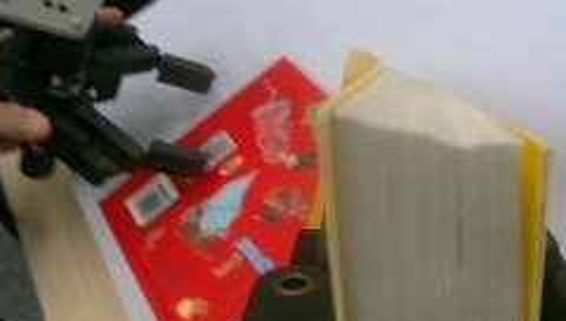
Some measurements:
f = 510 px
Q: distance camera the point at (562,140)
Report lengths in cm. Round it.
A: 28 cm
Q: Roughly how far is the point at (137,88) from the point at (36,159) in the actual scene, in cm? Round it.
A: 10 cm
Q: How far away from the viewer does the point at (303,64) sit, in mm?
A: 403 mm
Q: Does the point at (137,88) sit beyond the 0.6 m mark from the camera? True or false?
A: false
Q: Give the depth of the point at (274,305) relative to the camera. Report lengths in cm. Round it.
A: 7 cm
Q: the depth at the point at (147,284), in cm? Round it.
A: 34 cm
